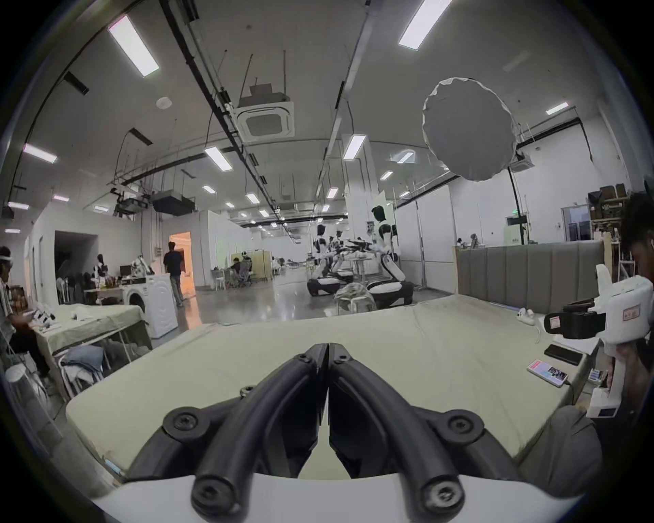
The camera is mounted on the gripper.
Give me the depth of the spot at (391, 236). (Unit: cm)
It's roughly 272.6 cm from the lens.

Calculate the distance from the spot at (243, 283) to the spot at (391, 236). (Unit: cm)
Estimated: 616.5 cm.

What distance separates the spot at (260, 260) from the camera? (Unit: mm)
I'd estimate 7964 mm.

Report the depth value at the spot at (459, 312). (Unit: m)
0.917 m, roughly.

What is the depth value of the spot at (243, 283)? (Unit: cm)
That's 705.1 cm.

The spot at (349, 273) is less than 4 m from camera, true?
no

